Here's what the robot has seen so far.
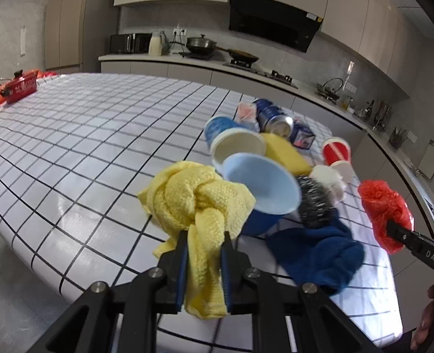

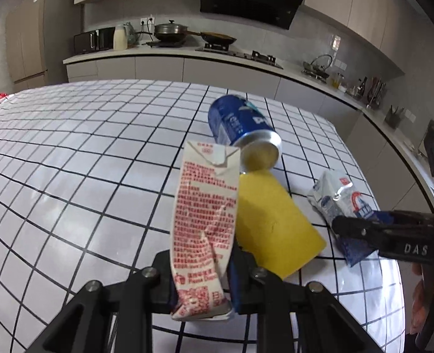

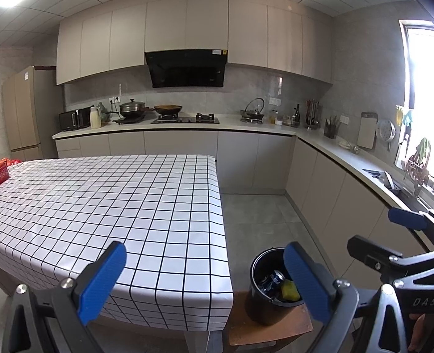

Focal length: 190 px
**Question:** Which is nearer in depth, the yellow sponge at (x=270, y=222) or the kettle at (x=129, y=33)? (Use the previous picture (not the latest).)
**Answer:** the yellow sponge

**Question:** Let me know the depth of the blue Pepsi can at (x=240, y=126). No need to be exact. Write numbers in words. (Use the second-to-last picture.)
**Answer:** one hundred seventy-eight millimetres

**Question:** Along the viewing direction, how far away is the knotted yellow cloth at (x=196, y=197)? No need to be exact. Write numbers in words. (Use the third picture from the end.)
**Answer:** one hundred fourteen millimetres

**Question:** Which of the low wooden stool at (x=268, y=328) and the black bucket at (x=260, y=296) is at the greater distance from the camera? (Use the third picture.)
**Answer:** the low wooden stool

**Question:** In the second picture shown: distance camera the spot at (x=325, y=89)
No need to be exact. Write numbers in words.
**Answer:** one thousand two hundred eighty-nine millimetres

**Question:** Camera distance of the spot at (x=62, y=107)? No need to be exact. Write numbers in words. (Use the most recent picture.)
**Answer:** one thousand nine hundred twenty-one millimetres

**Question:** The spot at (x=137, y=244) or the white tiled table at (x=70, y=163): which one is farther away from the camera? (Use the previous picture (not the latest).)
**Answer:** the white tiled table at (x=70, y=163)

